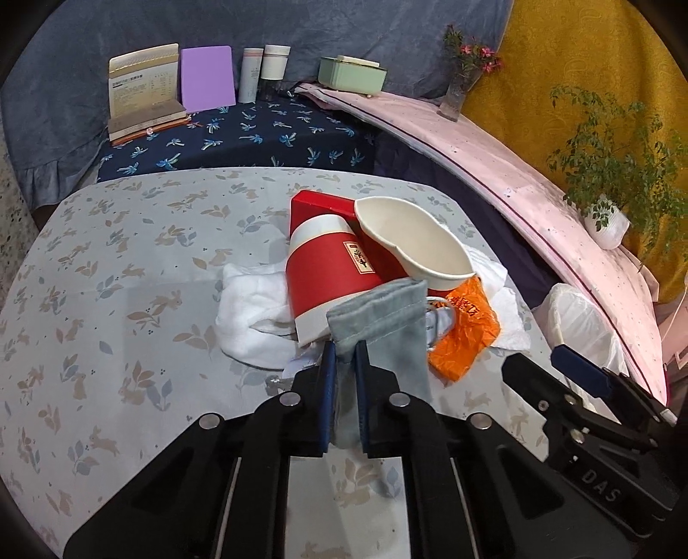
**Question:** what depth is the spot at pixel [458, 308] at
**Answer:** 20.1 centimetres

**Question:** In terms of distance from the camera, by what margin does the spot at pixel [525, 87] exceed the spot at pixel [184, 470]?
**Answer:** 59.4 centimetres

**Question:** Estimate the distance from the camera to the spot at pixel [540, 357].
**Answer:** 22.0 centimetres

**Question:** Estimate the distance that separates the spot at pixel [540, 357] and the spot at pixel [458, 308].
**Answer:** 13.5 centimetres

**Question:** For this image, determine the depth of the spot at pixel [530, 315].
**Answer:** 26.2 centimetres

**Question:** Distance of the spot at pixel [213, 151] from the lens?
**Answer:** 40.8 centimetres

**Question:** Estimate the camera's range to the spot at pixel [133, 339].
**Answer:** 14.8 centimetres

